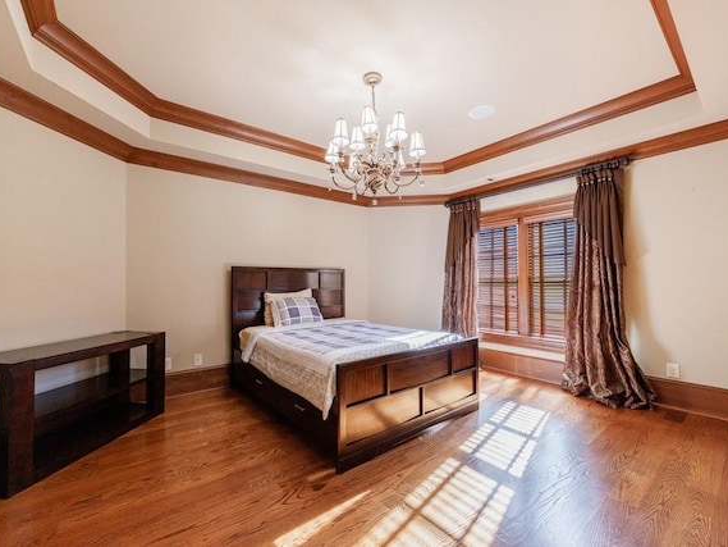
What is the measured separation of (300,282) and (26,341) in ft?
8.26

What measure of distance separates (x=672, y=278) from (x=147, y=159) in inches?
202

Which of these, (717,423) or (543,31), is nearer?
(543,31)

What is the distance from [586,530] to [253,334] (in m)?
2.78

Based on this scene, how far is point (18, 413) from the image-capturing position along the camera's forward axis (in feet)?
5.81

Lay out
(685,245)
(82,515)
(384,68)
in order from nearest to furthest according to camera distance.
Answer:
(82,515) → (384,68) → (685,245)

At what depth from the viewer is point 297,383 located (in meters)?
2.36

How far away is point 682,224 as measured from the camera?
9.74 feet

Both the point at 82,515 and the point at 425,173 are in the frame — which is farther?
the point at 425,173

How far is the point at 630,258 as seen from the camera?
10.6 feet

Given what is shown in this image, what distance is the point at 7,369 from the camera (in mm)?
1741

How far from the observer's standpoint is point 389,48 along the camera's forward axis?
2220 millimetres

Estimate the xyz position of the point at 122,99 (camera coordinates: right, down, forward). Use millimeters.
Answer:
(-2022, -1453, 2613)

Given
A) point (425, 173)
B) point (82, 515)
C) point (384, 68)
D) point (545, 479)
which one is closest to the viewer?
point (82, 515)

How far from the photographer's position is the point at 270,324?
358cm

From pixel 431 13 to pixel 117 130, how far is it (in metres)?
2.68

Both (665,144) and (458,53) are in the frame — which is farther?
(665,144)

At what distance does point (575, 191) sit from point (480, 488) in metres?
3.17

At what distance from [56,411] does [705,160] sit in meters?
5.35

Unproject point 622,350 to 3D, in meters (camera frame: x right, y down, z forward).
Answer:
(2.44, 0.73, 3.12)

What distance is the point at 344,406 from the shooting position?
2.05 m

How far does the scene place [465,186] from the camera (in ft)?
14.2

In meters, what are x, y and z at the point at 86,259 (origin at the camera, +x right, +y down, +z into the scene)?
(-2.43, -0.12, 2.73)
